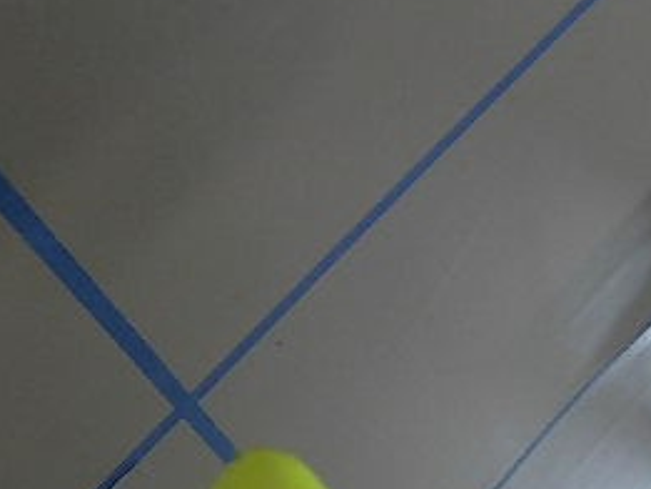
Input: From the camera's point of view, is pixel (355, 145) more than 84 cm away? (Y/N)
Output: N
Input: So how far away from us is pixel (293, 233) in this picture? Roughly is fine.
Output: roughly 57 cm
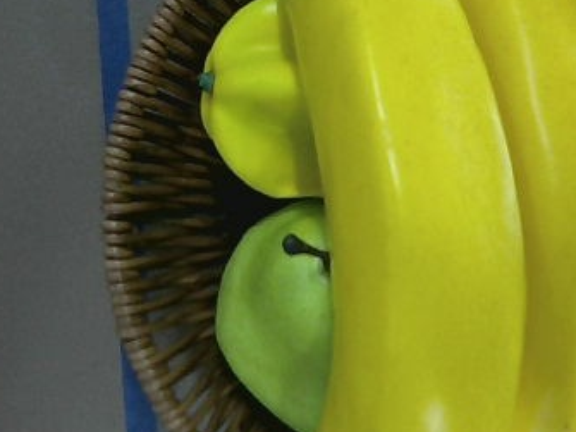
Input: From the camera's point of view, is pixel (312, 310) more than 12 cm away? (Y/N)
Output: Y
Input: So how far away from us is pixel (382, 49) in this picture? Roughly is fine.
Output: roughly 17 cm
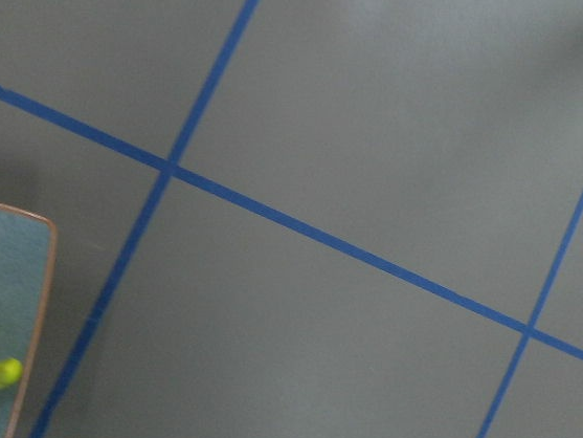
Input: From the camera's point of view, is pixel (566, 213) more than 22 cm away? (Y/N)
Output: Y
Input: So how far away from us is pixel (349, 219) in this picture? Roughly is fine.
Output: roughly 45 cm
